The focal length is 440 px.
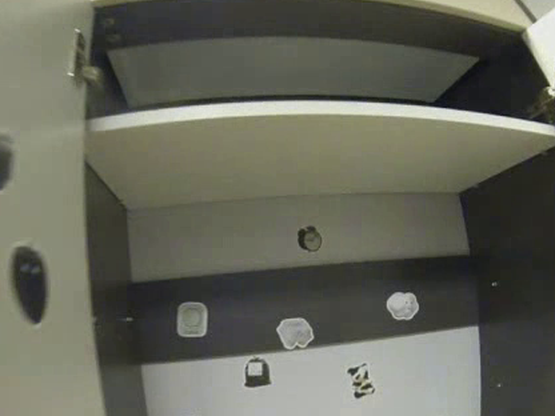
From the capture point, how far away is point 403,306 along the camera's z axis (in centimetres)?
52.5

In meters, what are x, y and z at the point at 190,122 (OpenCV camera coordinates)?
(-0.067, -0.081, 0.334)

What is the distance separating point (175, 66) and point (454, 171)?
0.373 m

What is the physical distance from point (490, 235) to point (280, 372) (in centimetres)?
35.8

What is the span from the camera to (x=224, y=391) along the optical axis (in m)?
0.472

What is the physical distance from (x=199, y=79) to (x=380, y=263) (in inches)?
14.27

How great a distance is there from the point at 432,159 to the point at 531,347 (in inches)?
11.71

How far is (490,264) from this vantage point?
0.542 metres

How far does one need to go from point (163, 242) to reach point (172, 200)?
0.060m

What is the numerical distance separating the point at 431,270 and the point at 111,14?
0.515m

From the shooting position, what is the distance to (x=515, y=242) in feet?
1.682

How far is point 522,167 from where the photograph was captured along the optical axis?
50.6cm

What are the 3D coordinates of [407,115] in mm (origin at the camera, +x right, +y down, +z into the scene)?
(116, -100, 368)

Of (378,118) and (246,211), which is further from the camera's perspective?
(246,211)

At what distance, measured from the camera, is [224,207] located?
531 millimetres

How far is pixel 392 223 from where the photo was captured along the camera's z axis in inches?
21.82

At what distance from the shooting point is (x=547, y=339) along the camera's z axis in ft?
1.426

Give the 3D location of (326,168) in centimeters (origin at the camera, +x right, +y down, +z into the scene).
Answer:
(5.3, -5.0, 46.3)

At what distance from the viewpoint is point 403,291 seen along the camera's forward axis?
20.85 inches

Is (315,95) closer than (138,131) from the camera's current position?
No

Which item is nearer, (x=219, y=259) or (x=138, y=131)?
(x=138, y=131)
